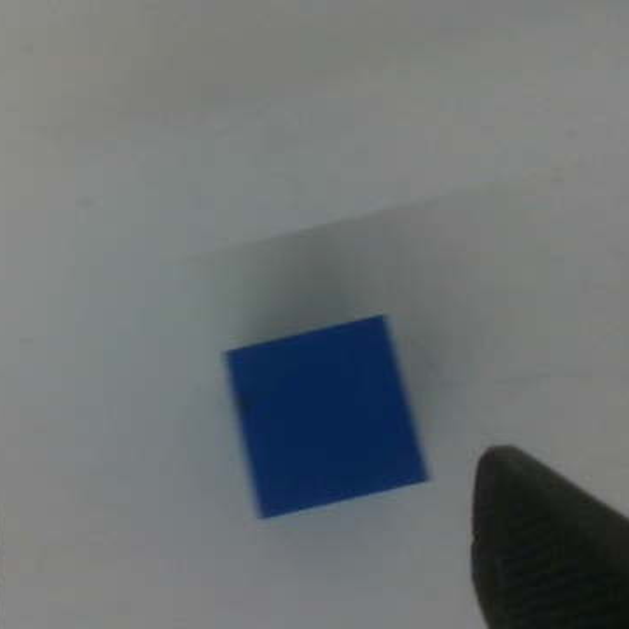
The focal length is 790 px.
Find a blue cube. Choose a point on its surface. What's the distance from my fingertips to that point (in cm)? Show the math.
Where the fingertips would meet: at (240, 521), depth ≈ 11.9 cm
Blue cube: at (332, 451), depth ≈ 22.6 cm
Forward = object depth - fingertip depth = 22.6 - 11.9 = 10.7 cm
Right of the fingertips ≈ 3.0 cm
Down from the fingertips ≈ 0.8 cm
Distance = √(forward² + right² + down²) = √(10.7² + 3.0² + 0.8²) = 11.1 cm
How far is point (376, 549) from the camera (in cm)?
26.8
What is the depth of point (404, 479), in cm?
22.2
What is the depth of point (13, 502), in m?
0.276
